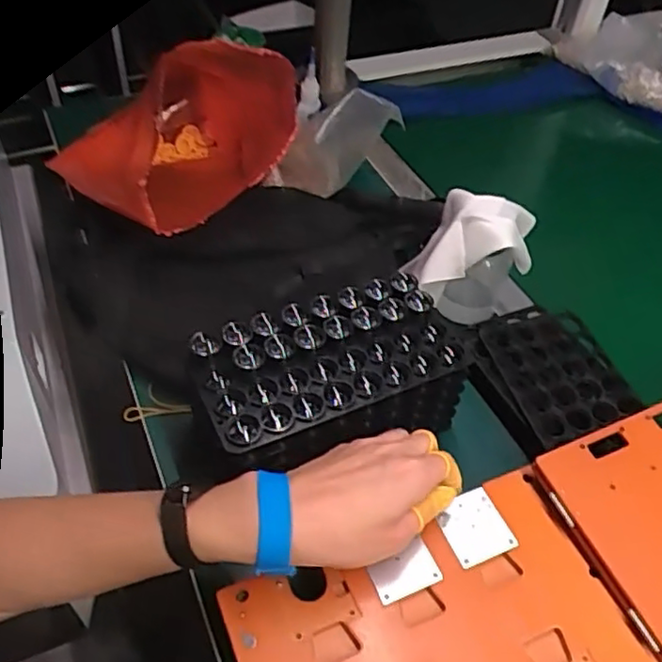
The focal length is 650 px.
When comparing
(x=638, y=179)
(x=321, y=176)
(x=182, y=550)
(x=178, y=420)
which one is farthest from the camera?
(x=638, y=179)

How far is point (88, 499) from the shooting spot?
415 millimetres

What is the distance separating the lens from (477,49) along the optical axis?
3.347 ft

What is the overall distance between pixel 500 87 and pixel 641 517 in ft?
2.305

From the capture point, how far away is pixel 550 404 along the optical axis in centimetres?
52.7

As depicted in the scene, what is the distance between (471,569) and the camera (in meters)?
0.430

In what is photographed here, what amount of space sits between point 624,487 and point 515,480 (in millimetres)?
73

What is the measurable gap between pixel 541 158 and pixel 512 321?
47.3cm

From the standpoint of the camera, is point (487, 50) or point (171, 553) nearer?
point (171, 553)

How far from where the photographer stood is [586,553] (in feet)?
1.428

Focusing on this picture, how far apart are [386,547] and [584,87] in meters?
0.785

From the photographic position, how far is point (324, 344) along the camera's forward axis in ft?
1.545

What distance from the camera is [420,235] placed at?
2.173 feet

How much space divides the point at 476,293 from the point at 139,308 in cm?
32.5

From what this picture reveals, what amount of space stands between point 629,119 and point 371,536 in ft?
2.634

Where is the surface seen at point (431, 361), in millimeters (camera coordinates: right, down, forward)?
(74, 23, 482)

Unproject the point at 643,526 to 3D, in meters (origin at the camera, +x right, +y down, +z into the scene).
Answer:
(0.209, 0.131, 0.434)

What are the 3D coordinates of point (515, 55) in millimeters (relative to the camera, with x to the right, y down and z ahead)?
(292, -437, 1026)

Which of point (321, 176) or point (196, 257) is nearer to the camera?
point (196, 257)

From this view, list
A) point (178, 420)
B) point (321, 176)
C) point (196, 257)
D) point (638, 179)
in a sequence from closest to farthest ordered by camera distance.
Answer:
point (178, 420), point (196, 257), point (321, 176), point (638, 179)

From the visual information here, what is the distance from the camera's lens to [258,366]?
452 mm

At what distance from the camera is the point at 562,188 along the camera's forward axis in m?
1.006

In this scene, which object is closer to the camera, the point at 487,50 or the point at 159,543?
the point at 159,543
